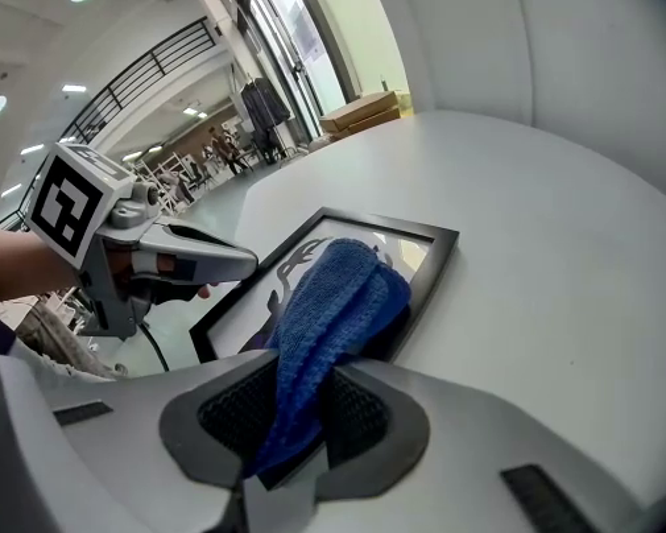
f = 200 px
Along the camera's viewing axis, the cloth at pixel (331, 308) is 9.9 centimeters out.
The point at (144, 161) appears at a camera distance of 317.4 centimeters.
The point at (466, 238) sits 15.9 centimeters from the camera.
Seen from the camera, of the point at (133, 308) and the point at (260, 107) the further one is the point at (260, 107).
